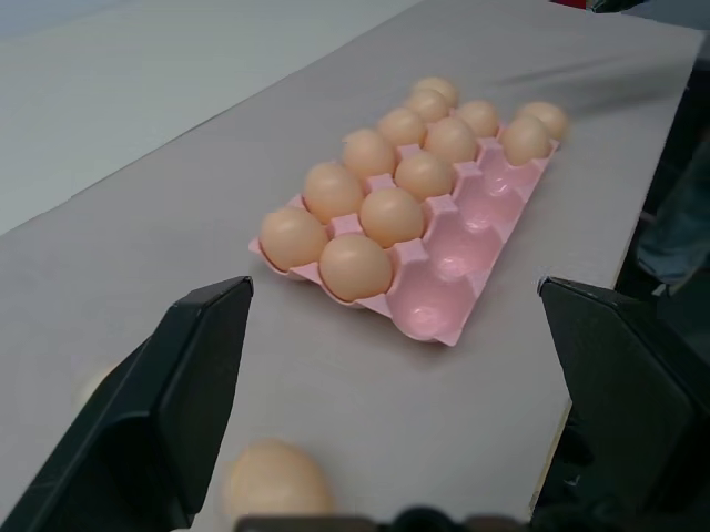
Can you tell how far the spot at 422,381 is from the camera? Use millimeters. 231 millimeters.
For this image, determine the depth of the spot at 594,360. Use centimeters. 8.2 centimeters.
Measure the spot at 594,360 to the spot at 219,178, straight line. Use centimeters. 31.9 centimeters.
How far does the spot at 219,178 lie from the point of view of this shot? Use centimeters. 34.7 centimeters.
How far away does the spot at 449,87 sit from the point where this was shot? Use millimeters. 389 millimeters.
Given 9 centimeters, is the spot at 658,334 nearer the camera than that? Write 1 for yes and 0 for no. 1
